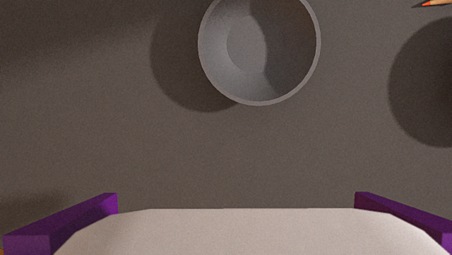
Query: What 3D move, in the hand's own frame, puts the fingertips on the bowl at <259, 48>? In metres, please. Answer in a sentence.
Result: The hand-frame displacement from the fingertips to the bowl at <259, 48> is 0.022 m right, 0.065 m up and 0.137 m forward.
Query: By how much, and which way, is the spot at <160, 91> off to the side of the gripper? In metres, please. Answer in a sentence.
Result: The left-right offset of the spot at <160, 91> with respect to the end effector is 0.050 m left.
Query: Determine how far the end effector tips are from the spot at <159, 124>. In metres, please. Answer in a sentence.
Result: The distance separating the spot at <159, 124> from the fingertips is 0.149 m.
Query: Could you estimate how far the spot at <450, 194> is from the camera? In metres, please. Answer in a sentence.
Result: From the lens, the spot at <450, 194> is about 0.327 m away.
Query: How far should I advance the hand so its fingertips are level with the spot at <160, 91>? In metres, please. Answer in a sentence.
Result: Along where the gripper points, the separation between its tips and the spot at <160, 91> is 0.139 m.
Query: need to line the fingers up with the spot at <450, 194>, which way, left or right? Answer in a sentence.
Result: Relative to the gripper, the spot at <450, 194> is on the right.
